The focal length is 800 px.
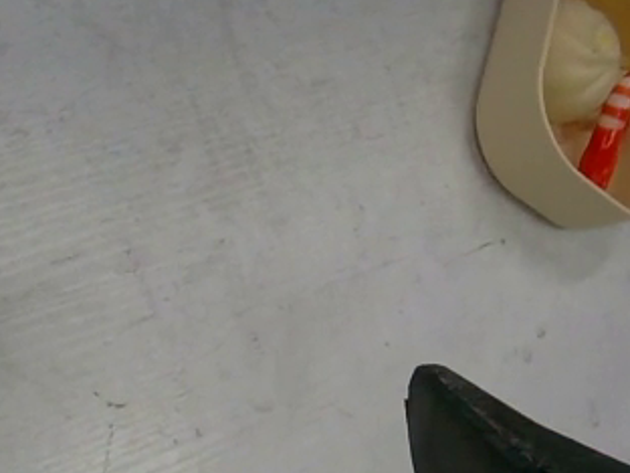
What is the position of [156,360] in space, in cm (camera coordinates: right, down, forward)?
(-5.7, 4.4, 27.6)

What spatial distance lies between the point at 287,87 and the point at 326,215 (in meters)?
0.055

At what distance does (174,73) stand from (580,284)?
0.236 m

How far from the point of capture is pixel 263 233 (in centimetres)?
31.3

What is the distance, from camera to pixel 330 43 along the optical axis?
1.156 ft

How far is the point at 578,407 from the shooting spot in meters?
0.402

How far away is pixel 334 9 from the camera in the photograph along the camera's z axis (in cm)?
35.8

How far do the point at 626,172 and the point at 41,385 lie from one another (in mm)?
314

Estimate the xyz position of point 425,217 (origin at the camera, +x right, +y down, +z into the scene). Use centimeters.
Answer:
(4.8, -0.8, 36.6)

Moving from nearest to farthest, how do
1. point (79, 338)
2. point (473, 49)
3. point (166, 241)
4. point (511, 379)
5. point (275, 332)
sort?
point (79, 338) < point (166, 241) < point (275, 332) < point (511, 379) < point (473, 49)

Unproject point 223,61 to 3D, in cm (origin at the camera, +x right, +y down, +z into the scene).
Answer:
(-3.7, -6.9, 31.8)

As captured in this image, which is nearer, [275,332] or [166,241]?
[166,241]

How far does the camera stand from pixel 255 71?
326 millimetres

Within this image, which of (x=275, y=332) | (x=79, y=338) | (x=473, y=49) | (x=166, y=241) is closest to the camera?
(x=79, y=338)

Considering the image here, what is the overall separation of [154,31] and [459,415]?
0.225m

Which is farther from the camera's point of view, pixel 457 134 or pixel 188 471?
pixel 457 134

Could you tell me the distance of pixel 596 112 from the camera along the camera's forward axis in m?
0.411

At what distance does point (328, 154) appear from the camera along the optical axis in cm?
34.0

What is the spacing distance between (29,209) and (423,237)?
0.580ft

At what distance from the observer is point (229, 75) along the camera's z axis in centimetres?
31.8

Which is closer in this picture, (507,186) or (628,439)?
(507,186)

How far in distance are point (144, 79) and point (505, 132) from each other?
0.169 m

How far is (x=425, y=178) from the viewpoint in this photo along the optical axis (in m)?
0.370
